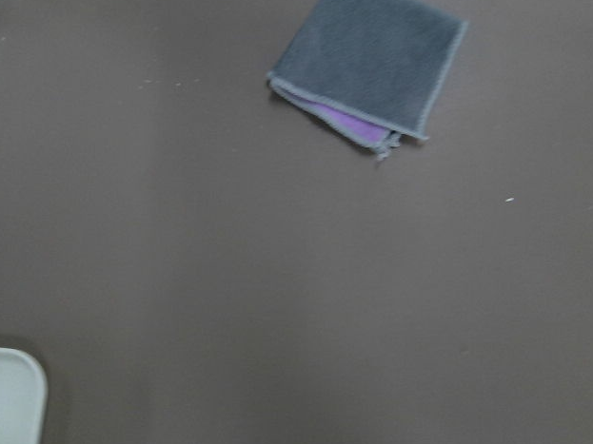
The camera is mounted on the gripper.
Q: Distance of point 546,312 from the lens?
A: Around 13.1 in.
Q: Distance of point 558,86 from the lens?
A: Around 14.1 in.
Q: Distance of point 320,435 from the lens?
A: Around 13.0 in.
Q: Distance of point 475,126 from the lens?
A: Around 14.0 in.
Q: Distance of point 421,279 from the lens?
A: Around 13.5 in.
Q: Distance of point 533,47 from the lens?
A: Around 14.3 in.
